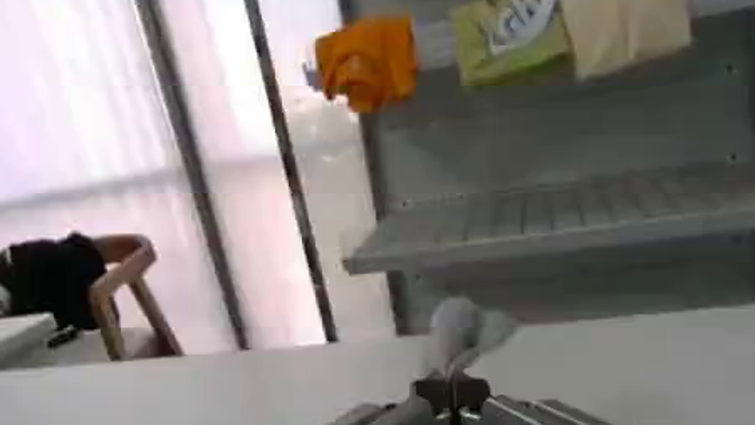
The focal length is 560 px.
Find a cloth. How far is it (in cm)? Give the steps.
Pixel: (621, 4)
Endpoints: (567, 30), (687, 4)
Span in the image = sqrt((687 - 567)^2 + (30 - 4)^2) = 123 px
Real span ≈ 18.9 cm
Depth = focal length * real span / span in the image = 560 * 18.9 / 123 = 86.0 cm
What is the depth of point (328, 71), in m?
1.01
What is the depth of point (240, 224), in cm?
183.5
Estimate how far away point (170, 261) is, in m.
1.96
